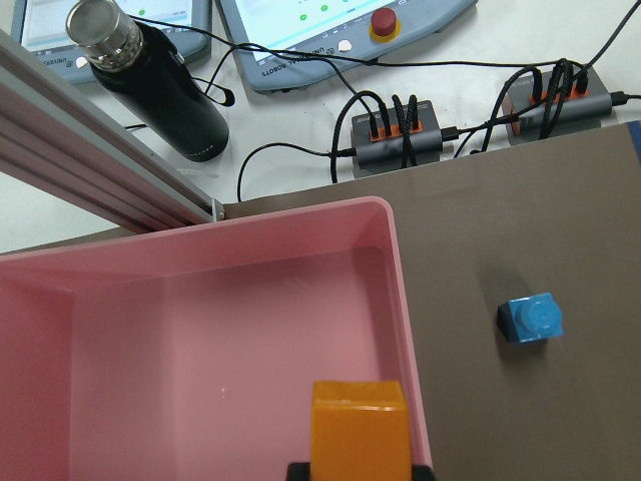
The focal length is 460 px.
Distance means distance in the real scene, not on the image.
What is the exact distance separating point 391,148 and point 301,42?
0.597 ft

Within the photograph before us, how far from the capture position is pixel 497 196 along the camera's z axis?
40.1cm

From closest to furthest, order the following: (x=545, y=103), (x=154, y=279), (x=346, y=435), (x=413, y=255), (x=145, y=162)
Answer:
(x=346, y=435)
(x=145, y=162)
(x=413, y=255)
(x=154, y=279)
(x=545, y=103)

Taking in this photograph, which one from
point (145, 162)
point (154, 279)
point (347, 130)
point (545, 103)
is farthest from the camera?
point (347, 130)

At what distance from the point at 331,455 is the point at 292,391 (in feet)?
0.83

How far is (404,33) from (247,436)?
0.46 m

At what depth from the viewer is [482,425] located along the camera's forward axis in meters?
0.36

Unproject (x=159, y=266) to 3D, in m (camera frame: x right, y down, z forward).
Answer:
(-0.142, 0.024, 0.406)

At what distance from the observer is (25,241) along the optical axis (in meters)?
0.61

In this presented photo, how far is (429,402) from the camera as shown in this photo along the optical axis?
37.1 cm

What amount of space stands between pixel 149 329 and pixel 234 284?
0.09m

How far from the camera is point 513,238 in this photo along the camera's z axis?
39.0 cm

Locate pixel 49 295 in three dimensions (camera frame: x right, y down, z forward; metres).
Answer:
(-0.247, 0.051, 0.420)

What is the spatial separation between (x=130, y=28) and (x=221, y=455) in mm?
367

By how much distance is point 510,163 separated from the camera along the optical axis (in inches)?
15.99

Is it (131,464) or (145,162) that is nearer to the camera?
(145,162)

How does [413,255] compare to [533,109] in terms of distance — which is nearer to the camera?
[413,255]

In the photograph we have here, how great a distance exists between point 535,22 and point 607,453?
468 mm

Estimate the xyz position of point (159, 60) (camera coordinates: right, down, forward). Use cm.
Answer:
(-14.6, -16.1, 41.8)

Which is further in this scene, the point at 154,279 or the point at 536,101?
the point at 536,101

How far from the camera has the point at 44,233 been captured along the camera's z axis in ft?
1.98

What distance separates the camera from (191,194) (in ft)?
1.26

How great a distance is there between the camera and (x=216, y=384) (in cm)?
40.3
